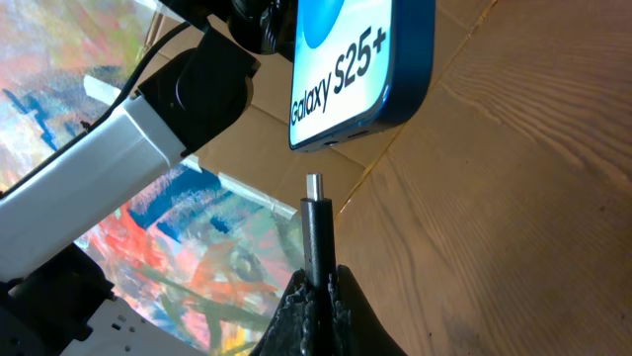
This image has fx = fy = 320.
How far away from the viewer does the spot at [166, 251] sit? Give it in meters. Leave out the unit. 0.968
the spot at [115, 89] or the spot at [87, 244] nearer to camera spot at [115, 89]
Which of the spot at [34, 93] and the spot at [589, 201] is at the front, depth-wise? spot at [589, 201]
How distant is the spot at [115, 89] from the spot at [140, 169]? Give it in meters. Leave out the unit. 0.658
Using depth, how far is the spot at [87, 244] from the spot at [420, 142]? Give it in meters. Leave out the unit. 0.989
Depth of the spot at [420, 142] minus depth of the spot at [140, 169]? Give it in meters. Leave out the unit. 0.432
In the actual world, the spot at [166, 251] is how far from the spot at [589, 201]? Give it in meters. Leave out the unit. 0.993
